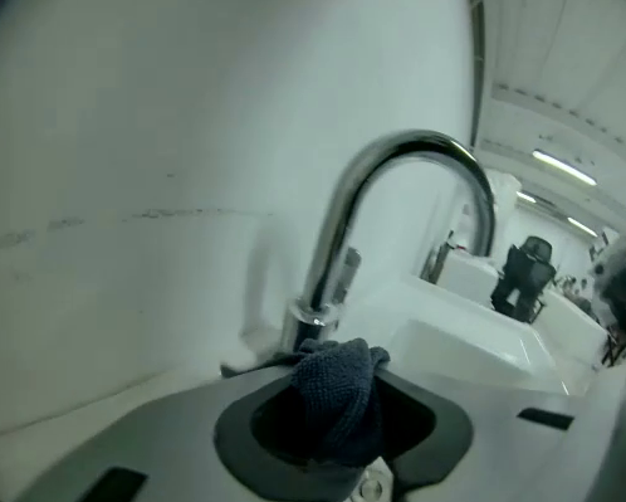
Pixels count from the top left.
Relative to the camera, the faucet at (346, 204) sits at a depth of 114 millimeters.
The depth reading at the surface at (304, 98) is 157 millimeters.
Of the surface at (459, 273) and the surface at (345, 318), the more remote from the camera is the surface at (459, 273).
